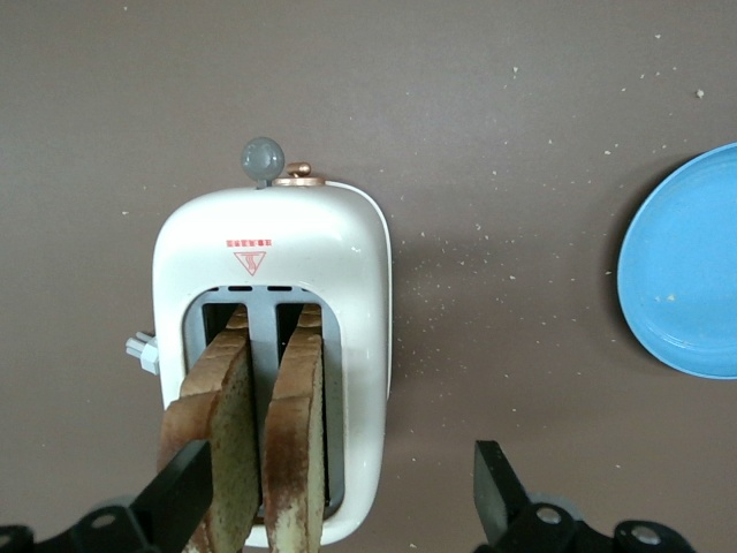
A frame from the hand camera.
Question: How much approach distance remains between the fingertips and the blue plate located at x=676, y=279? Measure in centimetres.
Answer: I'd say 22.0cm.

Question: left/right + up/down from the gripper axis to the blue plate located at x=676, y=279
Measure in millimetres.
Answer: Go 271mm to the right and 45mm up.

